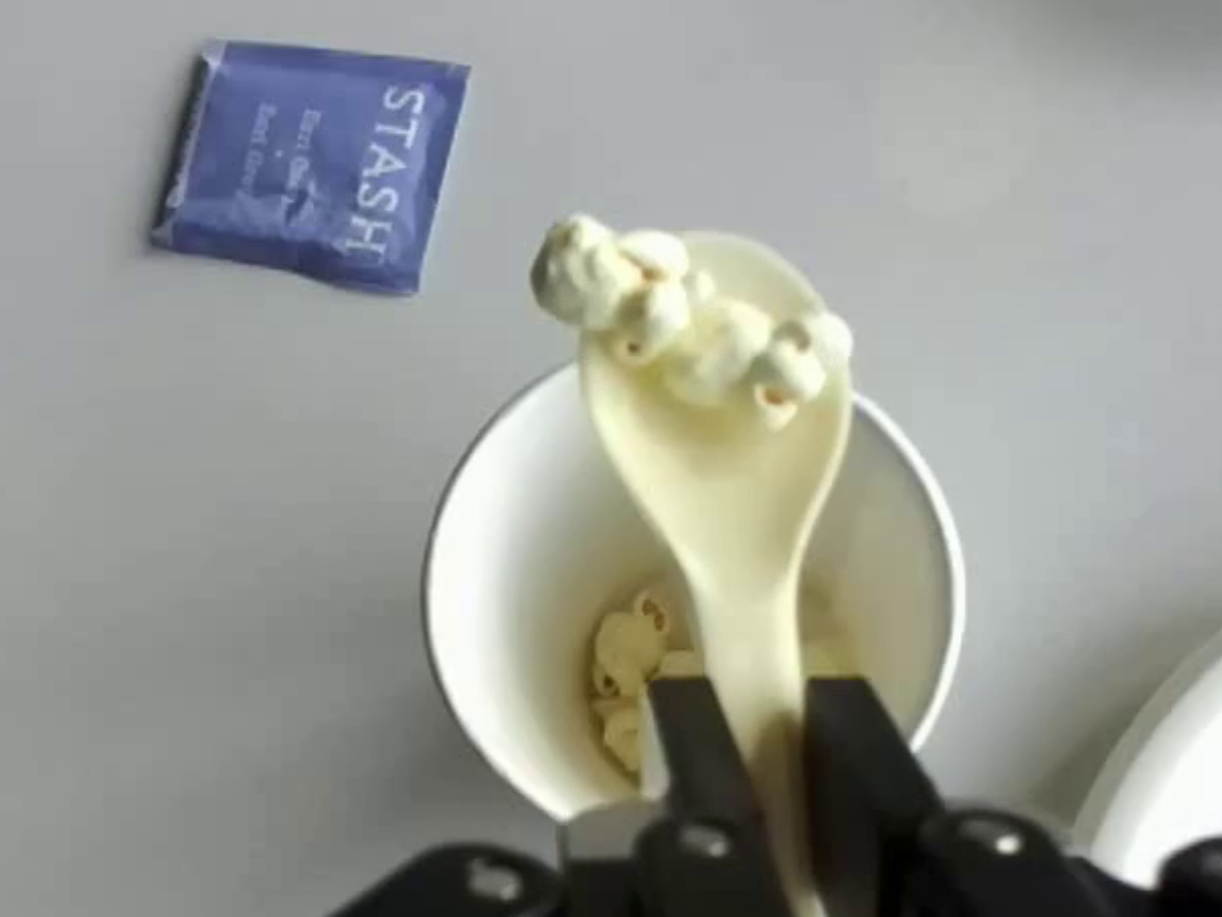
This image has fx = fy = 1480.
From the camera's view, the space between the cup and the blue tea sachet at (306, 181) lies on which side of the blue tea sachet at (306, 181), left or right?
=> Right
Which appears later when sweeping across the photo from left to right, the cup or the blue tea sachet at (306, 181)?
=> The cup
